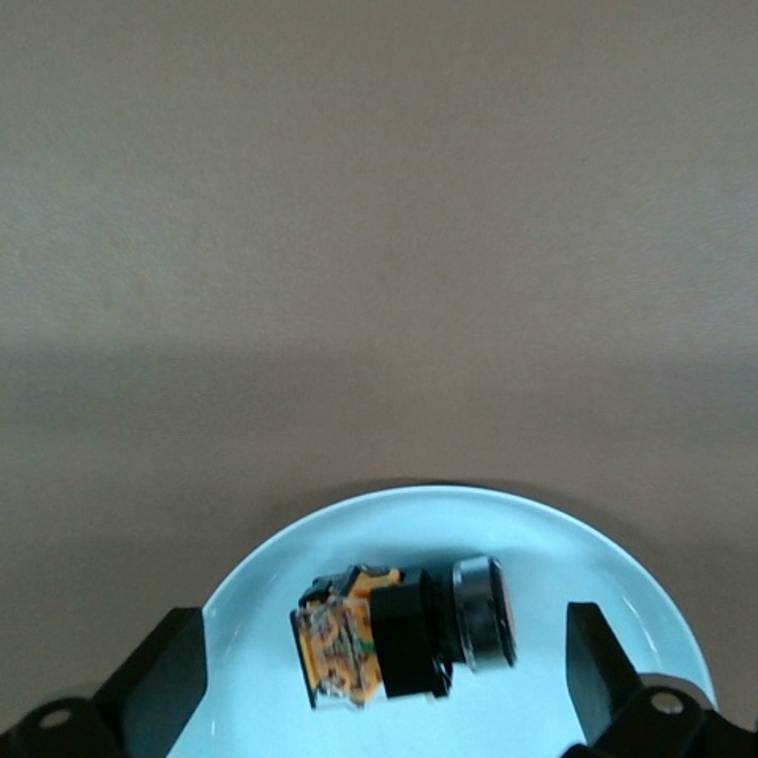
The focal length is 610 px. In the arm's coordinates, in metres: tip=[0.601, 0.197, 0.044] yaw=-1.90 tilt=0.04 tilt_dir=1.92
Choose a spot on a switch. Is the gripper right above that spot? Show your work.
Switch: at (400, 630)
Spot straight below the gripper: (403, 547)
Error right in the image ≈ 0.001 m
Error up in the image ≈ -0.015 m
Image right, in the arm's axes = (cos(yaw), sin(yaw)) = (cos(-1.90), sin(-1.90)) = (-0.323, -0.946)
Image up, in the arm's axes = (-sin(yaw), cos(yaw)) = (0.946, -0.323)
Move = error right · image right + error up · image up = 0.001 · (-0.323, -0.946) + (-0.015) · (0.946, -0.323) = (-0.015, 0.004) m
Goal = tip + move = (0.601, 0.197) + (-0.015, 0.004) = (0.586, 0.201) m
Distance to move = √((-0.015)² + 0.004²) = 0.016 m
Lined up (within 0.02 m)? 0.016 < 0.02, so yes
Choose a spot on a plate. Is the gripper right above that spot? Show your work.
Plate: at (611, 577)
Spot straight below the gripper: (403, 547)
Error right in the image ≈ 0.071 m
Error up in the image ≈ -0.010 m
Image right, in the arm's axes = (cos(yaw), sin(yaw)) = (cos(-1.90), sin(-1.90)) = (-0.323, -0.946)
Image up, in the arm's axes = (-sin(yaw), cos(yaw)) = (0.946, -0.323)
Move = error right · image right + error up · image up = 0.071 · (-0.323, -0.946) + (-0.010) · (0.946, -0.323) = (-0.032, -0.064) m
Goal = tip + move = (0.601, 0.197) + (-0.032, -0.064) = (0.569, 0.133) m
Distance to move = √((-0.032)² + (-0.064)²) = 0.072 m
Lined up (within 0.02 m)? 0.072 ≥ 0.02, so no
